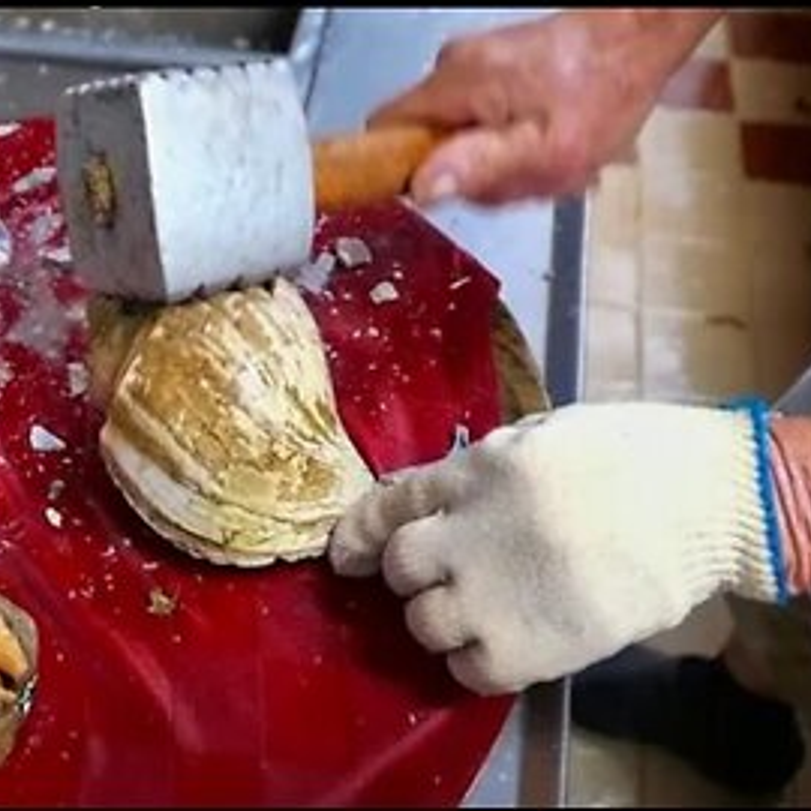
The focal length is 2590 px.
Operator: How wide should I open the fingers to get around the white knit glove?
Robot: About 9.7 cm, judging by the image.
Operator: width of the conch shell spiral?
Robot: Roughly 10.0 cm.
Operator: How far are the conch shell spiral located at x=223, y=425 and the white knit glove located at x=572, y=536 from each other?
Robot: Best guess: 15.0 cm.
